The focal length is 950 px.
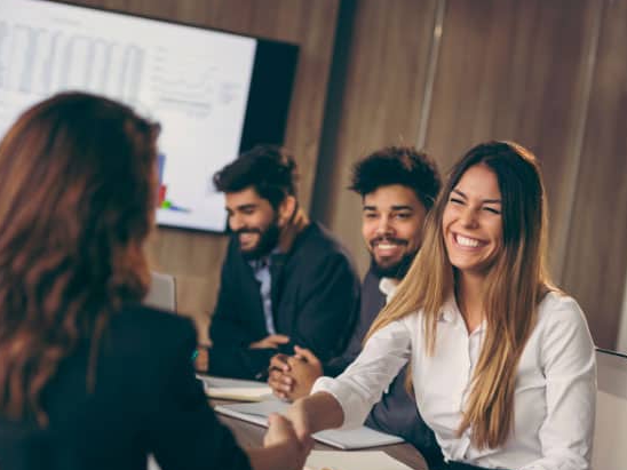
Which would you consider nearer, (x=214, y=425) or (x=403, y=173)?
(x=214, y=425)

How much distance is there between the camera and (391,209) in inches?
125

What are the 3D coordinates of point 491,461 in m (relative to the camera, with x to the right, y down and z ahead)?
(0.38, 0.49, 2.04)

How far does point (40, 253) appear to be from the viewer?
1118mm

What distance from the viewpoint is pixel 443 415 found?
6.98 ft

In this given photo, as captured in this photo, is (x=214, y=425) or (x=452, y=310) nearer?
(x=214, y=425)

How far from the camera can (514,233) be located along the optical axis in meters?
2.05

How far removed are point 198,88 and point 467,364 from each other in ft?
8.47

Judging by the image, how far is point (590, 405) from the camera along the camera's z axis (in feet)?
6.23

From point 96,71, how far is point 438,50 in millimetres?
1649

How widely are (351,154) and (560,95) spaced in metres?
1.16

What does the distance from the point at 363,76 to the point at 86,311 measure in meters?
3.63

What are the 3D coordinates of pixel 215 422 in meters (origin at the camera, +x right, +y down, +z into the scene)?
(-0.13, 0.25, 1.29)

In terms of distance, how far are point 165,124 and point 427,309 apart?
2.42m

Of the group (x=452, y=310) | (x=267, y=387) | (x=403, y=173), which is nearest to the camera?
(x=452, y=310)

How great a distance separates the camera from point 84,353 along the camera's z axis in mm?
1115

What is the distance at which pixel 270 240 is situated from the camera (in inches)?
140

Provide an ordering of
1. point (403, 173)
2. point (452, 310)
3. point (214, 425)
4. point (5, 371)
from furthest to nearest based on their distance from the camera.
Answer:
point (403, 173)
point (452, 310)
point (214, 425)
point (5, 371)

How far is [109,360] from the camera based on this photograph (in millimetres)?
1118

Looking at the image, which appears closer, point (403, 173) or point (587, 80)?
point (403, 173)

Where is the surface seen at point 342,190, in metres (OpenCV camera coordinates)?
(0.14, -0.22, 4.62)

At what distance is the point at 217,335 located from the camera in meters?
3.42

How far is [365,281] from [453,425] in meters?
1.10
